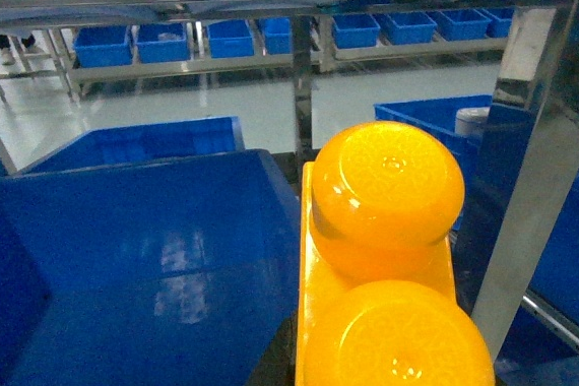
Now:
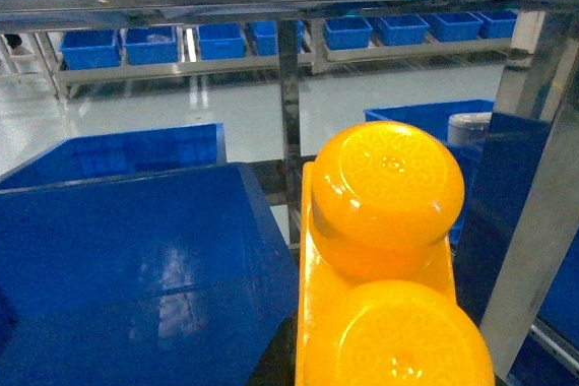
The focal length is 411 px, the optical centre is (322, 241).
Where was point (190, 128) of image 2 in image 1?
[206, 121]
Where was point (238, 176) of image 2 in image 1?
[258, 162]
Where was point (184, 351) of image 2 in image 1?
[206, 324]
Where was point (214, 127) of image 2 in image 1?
[230, 120]
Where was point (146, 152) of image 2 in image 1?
[164, 144]
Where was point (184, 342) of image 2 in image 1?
[206, 316]
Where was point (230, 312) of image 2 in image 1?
[248, 290]
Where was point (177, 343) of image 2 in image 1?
[199, 317]
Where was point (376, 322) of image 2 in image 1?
moved
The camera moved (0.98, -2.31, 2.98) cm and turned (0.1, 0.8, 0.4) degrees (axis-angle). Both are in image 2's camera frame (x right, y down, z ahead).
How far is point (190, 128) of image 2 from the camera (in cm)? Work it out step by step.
Same point in image 1: (206, 121)
Lens distortion: small
Corrected for the turn = (206, 121) rotated by (-0.1, -0.8, -0.4) degrees = (199, 122)
Parallax in x = 199 - 190 = 9 px, too small to triangulate
Estimated depth: about 87.6 cm
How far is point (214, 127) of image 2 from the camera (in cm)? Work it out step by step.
Same point in image 1: (230, 120)
Lens distortion: small
Corrected for the turn = (230, 120) rotated by (-0.1, -0.8, -0.4) degrees = (223, 121)
Parallax in x = 223 - 214 = 9 px, too small to triangulate
Estimated depth: about 89.0 cm
